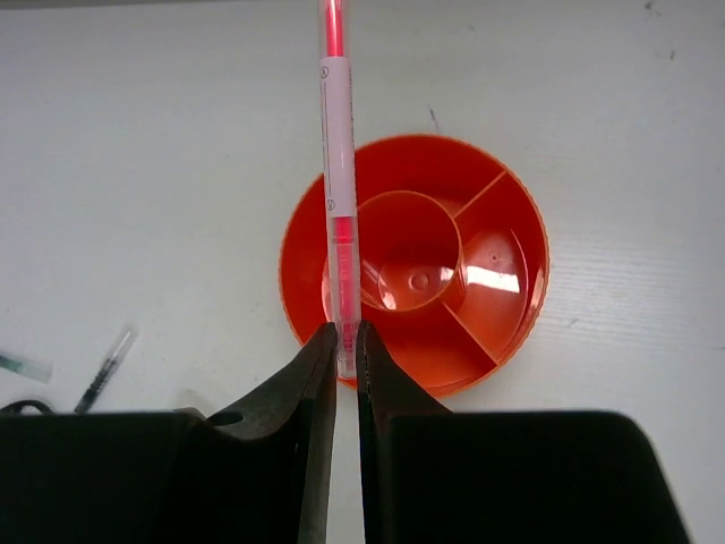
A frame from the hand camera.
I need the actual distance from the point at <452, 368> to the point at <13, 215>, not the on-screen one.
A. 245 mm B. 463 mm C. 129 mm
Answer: B
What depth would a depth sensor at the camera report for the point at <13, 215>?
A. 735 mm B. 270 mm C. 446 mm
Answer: C
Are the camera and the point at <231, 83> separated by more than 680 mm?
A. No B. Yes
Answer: A
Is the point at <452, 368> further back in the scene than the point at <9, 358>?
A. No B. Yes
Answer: A
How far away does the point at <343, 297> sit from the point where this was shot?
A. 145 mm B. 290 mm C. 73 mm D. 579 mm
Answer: A
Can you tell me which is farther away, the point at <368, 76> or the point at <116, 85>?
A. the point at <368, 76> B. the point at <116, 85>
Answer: B
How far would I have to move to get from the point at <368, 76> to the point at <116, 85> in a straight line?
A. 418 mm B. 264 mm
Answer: B
